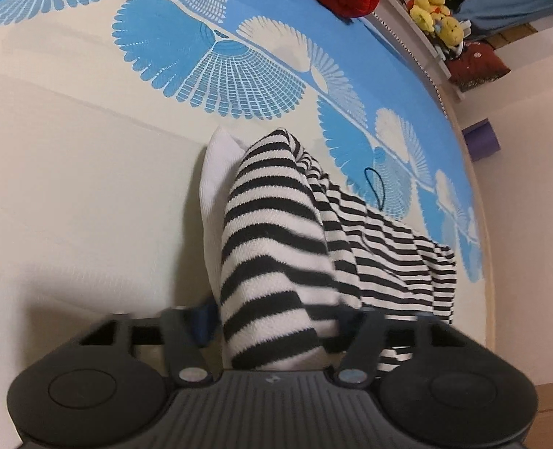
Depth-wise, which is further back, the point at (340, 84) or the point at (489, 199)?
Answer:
The point at (489, 199)
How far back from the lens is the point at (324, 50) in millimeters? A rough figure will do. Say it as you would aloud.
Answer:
Four hundred fifty-one millimetres
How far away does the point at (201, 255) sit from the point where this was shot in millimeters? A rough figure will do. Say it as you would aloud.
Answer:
Two hundred three millimetres
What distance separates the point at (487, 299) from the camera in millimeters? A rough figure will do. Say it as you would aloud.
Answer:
Seven hundred seventy-two millimetres
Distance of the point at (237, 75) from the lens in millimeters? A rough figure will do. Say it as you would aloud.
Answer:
Two hundred eighty-three millimetres
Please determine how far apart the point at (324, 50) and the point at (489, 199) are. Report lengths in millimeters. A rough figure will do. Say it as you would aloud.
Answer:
One thousand three hundred thirteen millimetres
